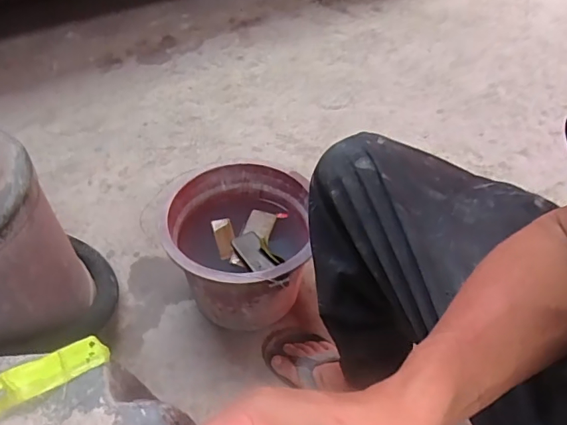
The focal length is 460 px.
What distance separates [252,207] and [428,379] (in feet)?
2.10

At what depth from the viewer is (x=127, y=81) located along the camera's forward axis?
4.430ft

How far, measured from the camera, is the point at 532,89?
1.36 m

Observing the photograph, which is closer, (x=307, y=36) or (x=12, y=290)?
(x=12, y=290)

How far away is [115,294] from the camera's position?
813 millimetres

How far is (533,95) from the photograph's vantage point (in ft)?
4.41

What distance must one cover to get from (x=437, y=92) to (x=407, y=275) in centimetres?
105.2

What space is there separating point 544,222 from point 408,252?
0.390 ft

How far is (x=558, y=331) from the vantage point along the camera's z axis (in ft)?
1.06

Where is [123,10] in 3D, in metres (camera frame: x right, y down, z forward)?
(-0.583, -0.733, 1.679)

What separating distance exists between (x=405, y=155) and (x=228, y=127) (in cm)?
79.6

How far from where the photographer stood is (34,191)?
0.61 m

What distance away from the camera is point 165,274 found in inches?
36.37

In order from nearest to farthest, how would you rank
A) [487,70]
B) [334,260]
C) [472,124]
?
1. [334,260]
2. [472,124]
3. [487,70]

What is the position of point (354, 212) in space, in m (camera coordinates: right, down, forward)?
(0.074, 0.001, 0.500)

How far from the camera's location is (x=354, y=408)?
0.24 m

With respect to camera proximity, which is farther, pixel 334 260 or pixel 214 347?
pixel 214 347

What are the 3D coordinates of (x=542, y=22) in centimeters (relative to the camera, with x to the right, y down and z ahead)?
(81.5, -59.8, 158.8)

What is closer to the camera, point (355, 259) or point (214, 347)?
point (355, 259)

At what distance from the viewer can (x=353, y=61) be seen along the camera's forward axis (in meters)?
1.46

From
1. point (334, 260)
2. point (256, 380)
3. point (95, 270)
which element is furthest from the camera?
point (95, 270)

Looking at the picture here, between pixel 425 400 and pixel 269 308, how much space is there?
0.57m

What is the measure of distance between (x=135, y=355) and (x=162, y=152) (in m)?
0.56
